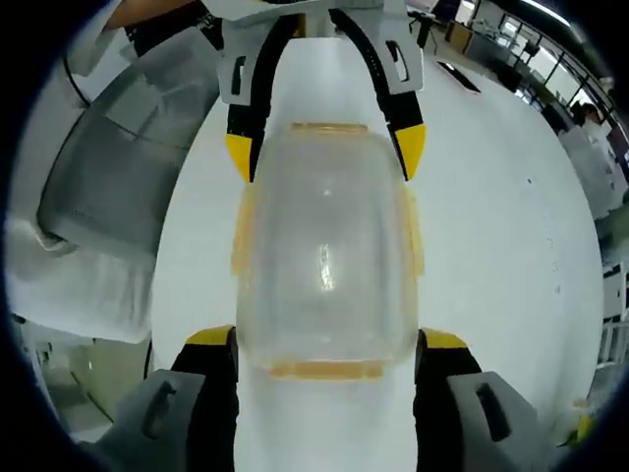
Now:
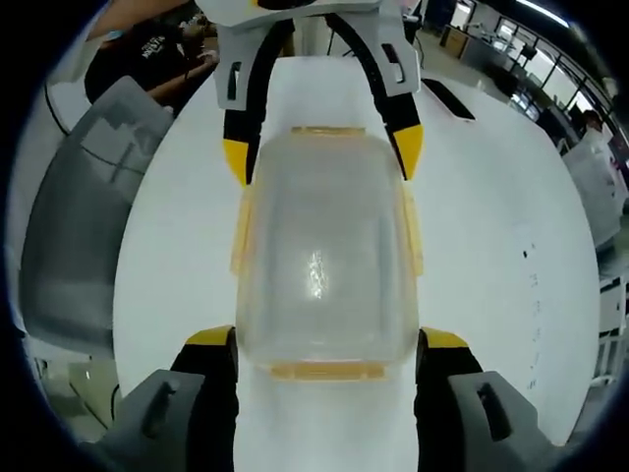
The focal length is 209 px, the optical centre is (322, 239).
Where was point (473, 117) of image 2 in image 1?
[483, 95]
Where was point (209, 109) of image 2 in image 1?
hidden
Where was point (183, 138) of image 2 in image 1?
hidden
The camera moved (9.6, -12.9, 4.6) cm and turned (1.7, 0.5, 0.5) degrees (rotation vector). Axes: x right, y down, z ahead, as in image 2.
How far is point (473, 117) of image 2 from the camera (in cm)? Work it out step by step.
Match in image 1: (483, 95)
Lens distortion: too large to triangulate
Depth by eye ≈ 28.4 cm
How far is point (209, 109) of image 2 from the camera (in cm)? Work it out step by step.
Match in image 1: hidden, so can't triangulate
Depth by eye ≈ 28.3 cm
